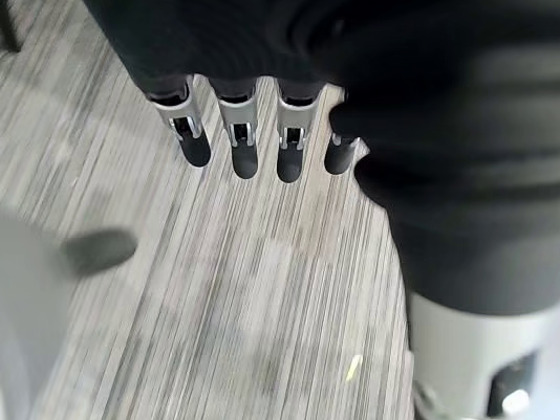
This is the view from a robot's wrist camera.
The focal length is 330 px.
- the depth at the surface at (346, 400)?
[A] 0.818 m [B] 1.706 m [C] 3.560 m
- [A]
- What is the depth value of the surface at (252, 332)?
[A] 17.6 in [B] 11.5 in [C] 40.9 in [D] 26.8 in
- [D]
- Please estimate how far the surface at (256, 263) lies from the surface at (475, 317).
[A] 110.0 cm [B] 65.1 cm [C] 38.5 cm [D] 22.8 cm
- [B]
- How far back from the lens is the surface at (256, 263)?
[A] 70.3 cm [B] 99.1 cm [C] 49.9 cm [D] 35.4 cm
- [A]
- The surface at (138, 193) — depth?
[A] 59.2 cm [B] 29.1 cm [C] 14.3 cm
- [A]
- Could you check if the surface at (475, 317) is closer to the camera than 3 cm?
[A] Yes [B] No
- [B]
